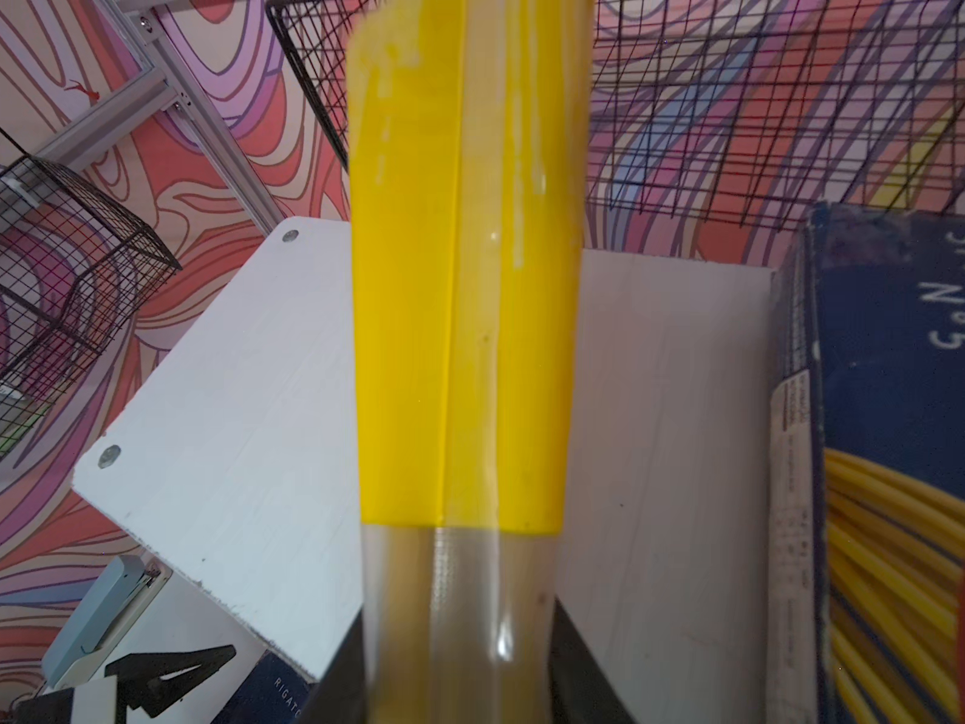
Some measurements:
Please report the up or down distance, in the wrist camera image, between the gripper's pointing line and the Barilla spaghetti box at x=915, y=527. A rough figure will do.
up: 21 millimeters
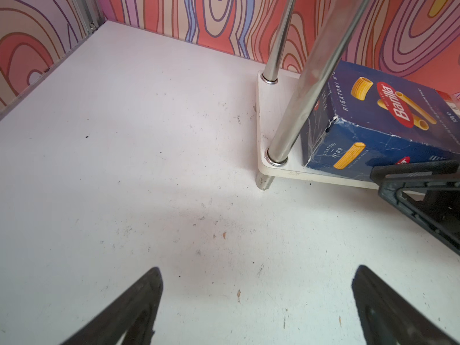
Please report the up or down distance, in the wrist camera image, between the gripper's pointing line and the shelf leg at x=347, y=11. A rough figure will do.
up: 115 millimeters
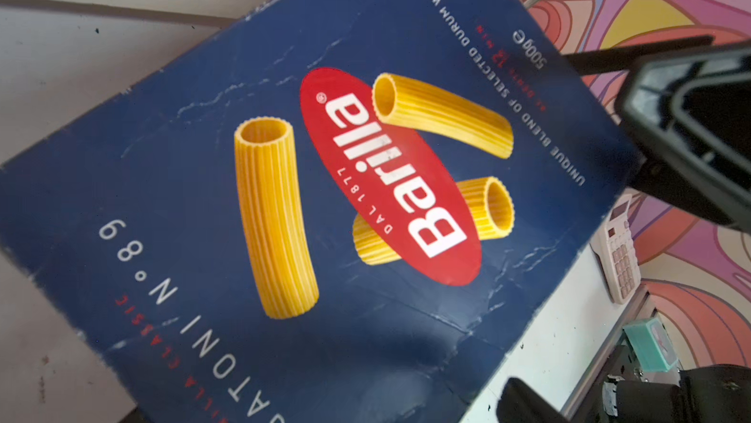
Please report the up or down distance, in the wrist camera image, between the gripper's pointing line and the dark blue rigatoni box at x=302, y=230. A rough figure will do.
up: 43 millimeters
